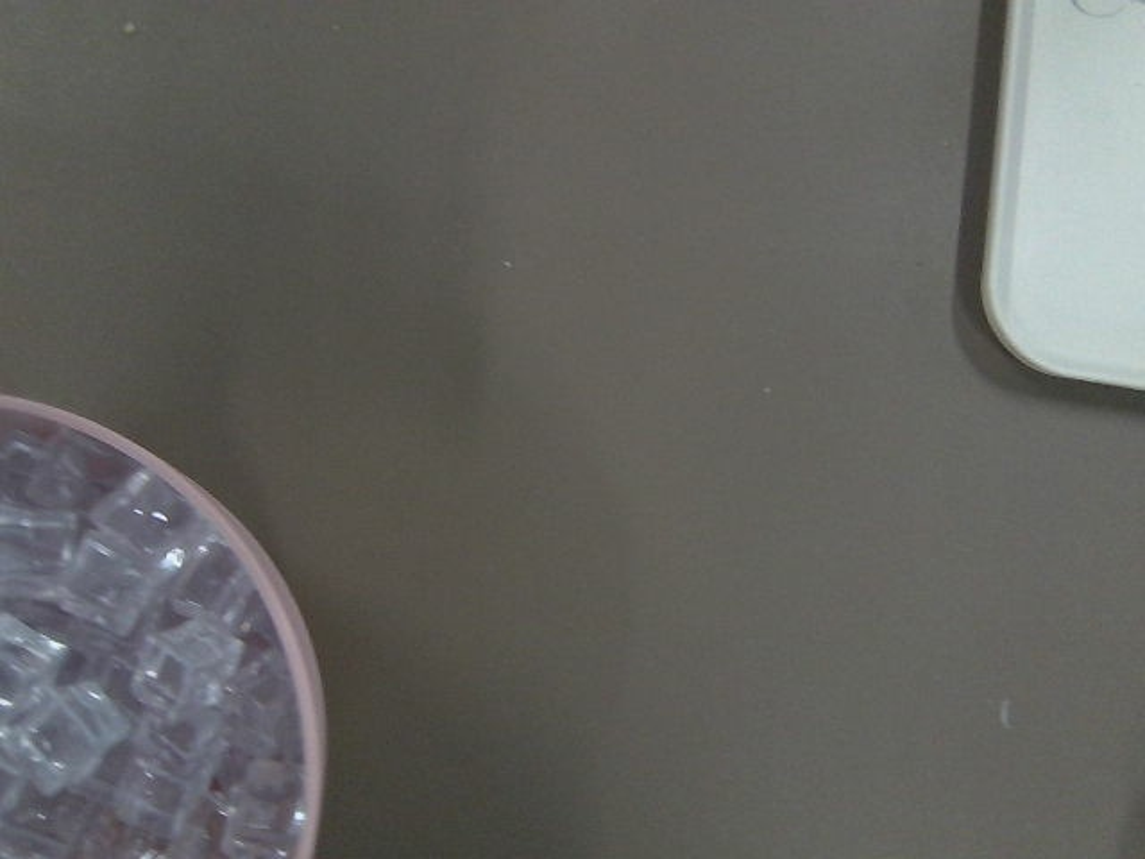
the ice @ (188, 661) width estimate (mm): 27
